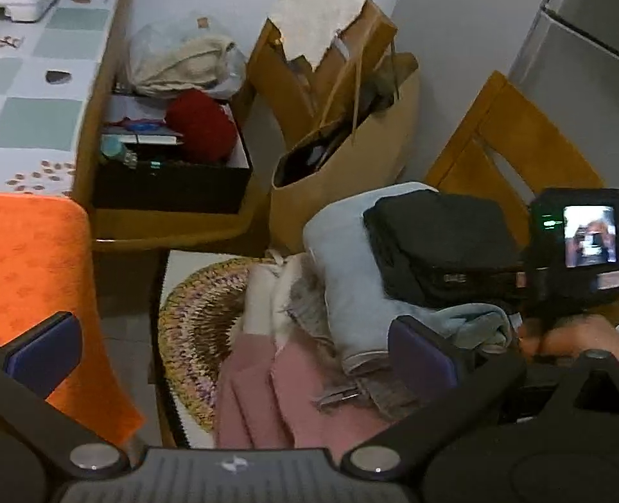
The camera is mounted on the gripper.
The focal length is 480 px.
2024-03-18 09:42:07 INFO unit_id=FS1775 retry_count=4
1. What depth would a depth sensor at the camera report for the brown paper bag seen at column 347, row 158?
I'd estimate 74 centimeters.
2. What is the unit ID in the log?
FS1775
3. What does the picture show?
It shows a pile of folded clothes among wooden chairs, a tan bag and a box of items, seen from above a black gripper.
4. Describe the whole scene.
A cluttered corner of a room holds wooden chairs, a table with a patterned cover and a large tan bag. Folded clothes in pink, light blue and dark grey are piled in the middle, with a box of odds and ends behind them. Black gripper parts fill the bottom edge, and a hand holds a small device with a lit screen at the right.
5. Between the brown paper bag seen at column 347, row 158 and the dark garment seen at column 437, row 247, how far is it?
roughly 24 centimeters
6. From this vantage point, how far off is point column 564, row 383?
Point column 564, row 383 sits about 8 centimeters away.
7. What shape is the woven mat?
The woven mat is round.
